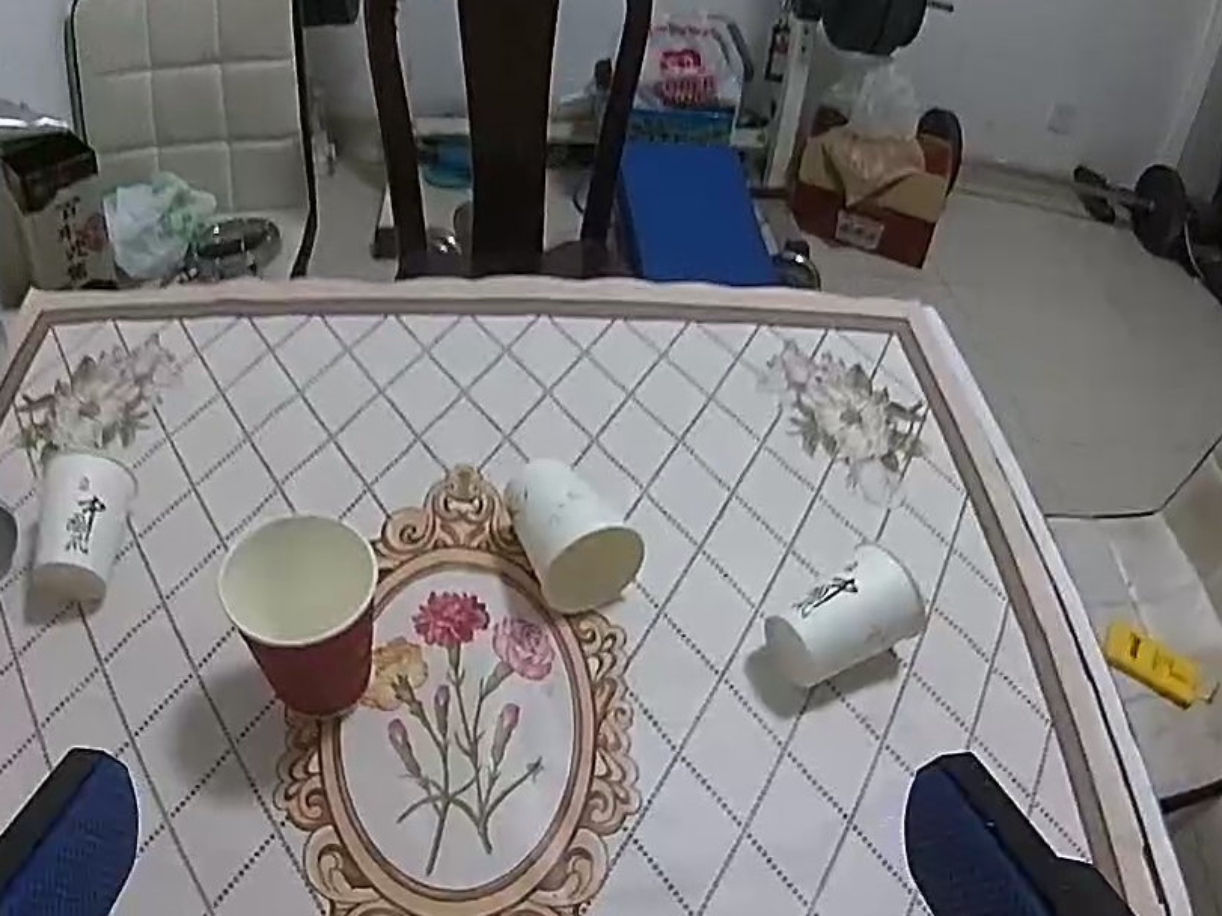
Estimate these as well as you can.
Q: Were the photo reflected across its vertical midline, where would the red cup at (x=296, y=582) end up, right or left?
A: right
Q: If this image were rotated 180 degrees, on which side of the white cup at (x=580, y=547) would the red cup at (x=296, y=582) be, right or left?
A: right
